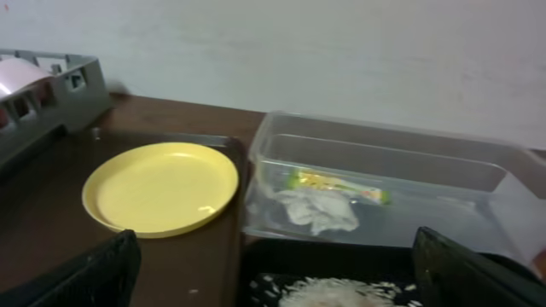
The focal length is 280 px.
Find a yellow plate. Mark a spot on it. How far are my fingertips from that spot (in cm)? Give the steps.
Where the fingertips would meet: at (269, 254), depth: about 9.5 cm
Yellow plate: at (162, 188), depth: about 36.8 cm
Ahead = object depth - fingertip depth = 36.8 - 9.5 = 27.3 cm
Right of the fingertips: about -14.3 cm
Down from the fingertips: about 1.3 cm
Straight-line distance = sqrt(ahead^2 + right^2 + down^2) = sqrt(27.3^2 + (-14.3)^2 + 1.3^2) = 30.8 cm
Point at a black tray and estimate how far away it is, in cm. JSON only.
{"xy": [49, 231], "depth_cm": 29.6}
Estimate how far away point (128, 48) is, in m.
0.599
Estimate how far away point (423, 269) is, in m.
0.084
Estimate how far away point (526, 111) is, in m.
0.527
